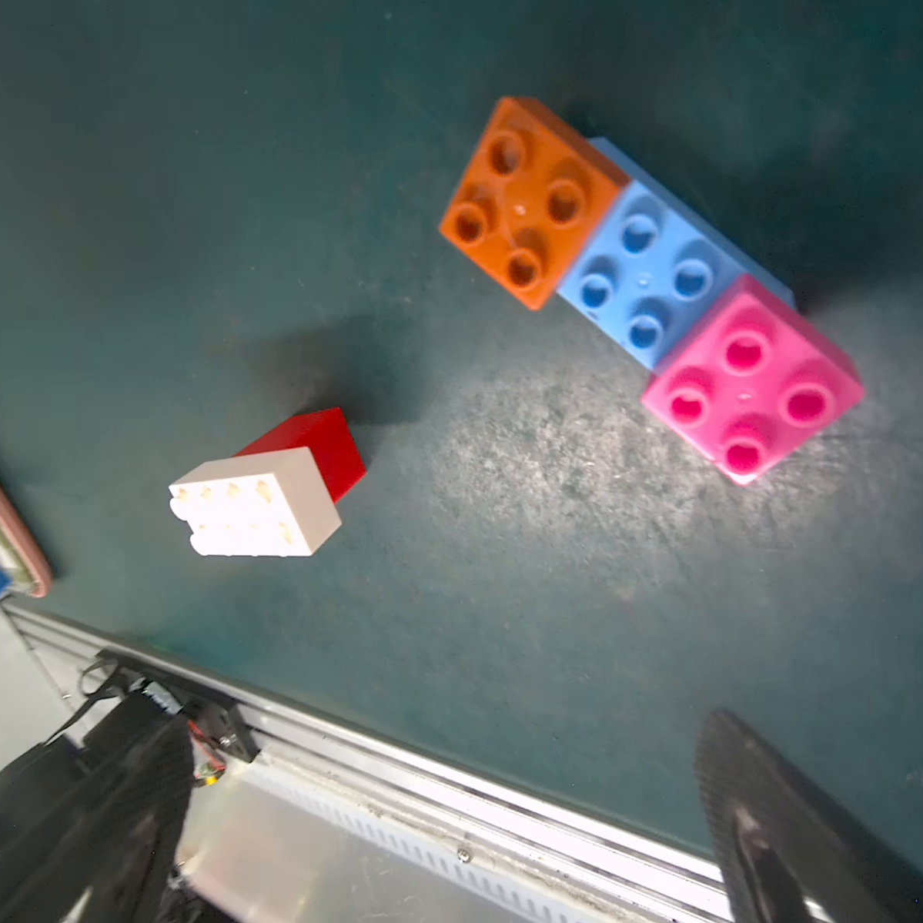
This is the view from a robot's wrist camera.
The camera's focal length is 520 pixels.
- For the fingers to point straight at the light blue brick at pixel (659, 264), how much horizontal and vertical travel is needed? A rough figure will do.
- 2 in to the right, then 3 in up.
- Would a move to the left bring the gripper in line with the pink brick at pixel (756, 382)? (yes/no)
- No.
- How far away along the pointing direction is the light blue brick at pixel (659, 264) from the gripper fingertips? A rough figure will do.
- 3 in.
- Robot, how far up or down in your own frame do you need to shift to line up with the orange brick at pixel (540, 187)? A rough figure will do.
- 3 in up.
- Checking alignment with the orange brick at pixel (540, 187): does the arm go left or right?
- Right.
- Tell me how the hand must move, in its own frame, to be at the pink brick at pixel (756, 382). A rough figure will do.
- 3 in to the right, then 2 in up, then 2 in forward.
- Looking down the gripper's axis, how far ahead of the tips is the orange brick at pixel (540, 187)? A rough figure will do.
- 3 in.
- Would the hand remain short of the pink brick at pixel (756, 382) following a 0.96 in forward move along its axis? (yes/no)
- Yes.
